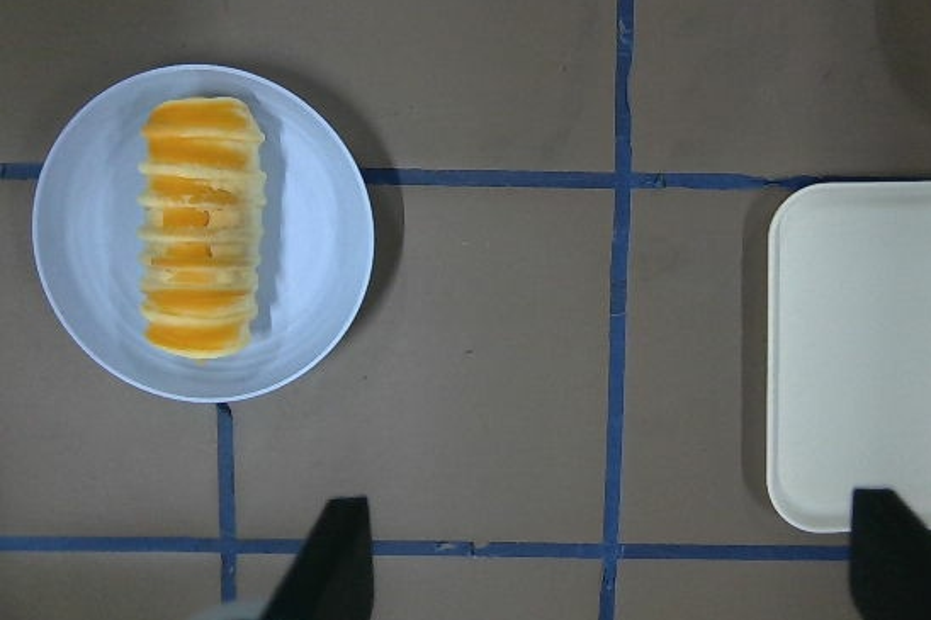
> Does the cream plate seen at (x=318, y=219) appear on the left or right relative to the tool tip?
Left, judging by the image.
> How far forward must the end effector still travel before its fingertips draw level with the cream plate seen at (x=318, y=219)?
About 0.33 m along the axis.
